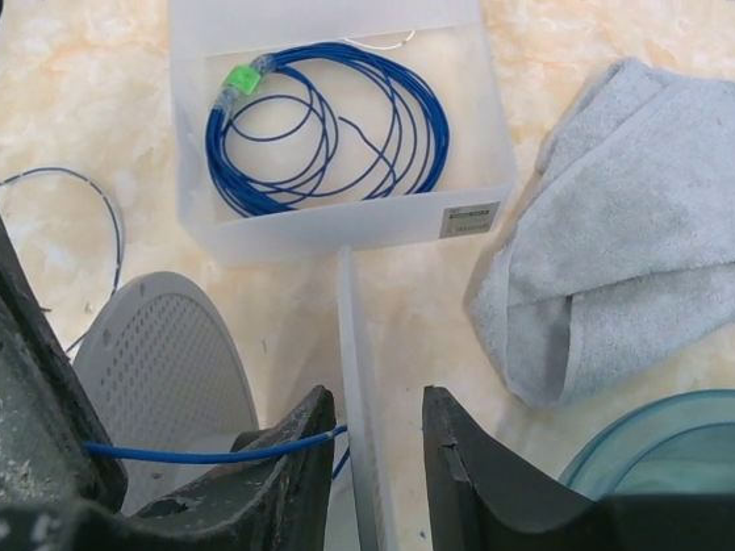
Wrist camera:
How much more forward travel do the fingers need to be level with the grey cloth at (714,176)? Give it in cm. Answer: Roughly 17.0 centimetres ahead of the tips.
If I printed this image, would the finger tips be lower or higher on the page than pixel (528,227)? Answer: In the image, the finger tips appear lower than pixel (528,227).
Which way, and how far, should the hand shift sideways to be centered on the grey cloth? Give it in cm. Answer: Roughly 17.4 centimetres to the right.
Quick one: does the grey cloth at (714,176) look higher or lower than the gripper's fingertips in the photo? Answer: In the photo, the grey cloth at (714,176) appears higher than the gripper's fingertips.
